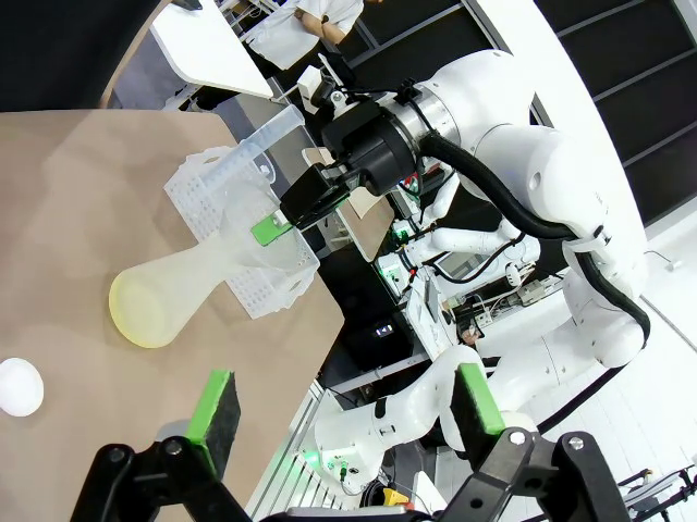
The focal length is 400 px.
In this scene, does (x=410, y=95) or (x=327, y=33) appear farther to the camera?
(x=327, y=33)

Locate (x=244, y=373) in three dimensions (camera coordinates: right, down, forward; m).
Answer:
(-0.152, 0.156, 0.553)

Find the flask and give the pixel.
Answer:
(179, 294)

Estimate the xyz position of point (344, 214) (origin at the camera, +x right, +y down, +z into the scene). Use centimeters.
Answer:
(-1.3, -23.3, 173.1)

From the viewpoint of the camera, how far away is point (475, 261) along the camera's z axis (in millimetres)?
2697

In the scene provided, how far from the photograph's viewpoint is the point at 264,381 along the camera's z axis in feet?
1.92

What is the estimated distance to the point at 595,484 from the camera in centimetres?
8.0

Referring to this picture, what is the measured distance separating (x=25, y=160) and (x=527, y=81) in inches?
23.82

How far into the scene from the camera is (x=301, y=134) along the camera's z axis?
4482mm

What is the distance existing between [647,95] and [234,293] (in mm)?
4983

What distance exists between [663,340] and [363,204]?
2821 millimetres

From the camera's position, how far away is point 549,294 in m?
4.23

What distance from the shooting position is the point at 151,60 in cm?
227.9

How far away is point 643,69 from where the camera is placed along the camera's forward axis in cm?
318.7

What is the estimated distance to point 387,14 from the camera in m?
4.03

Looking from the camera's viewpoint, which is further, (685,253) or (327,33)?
(685,253)

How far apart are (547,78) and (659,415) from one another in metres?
3.50

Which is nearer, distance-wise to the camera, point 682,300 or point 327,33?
point 327,33
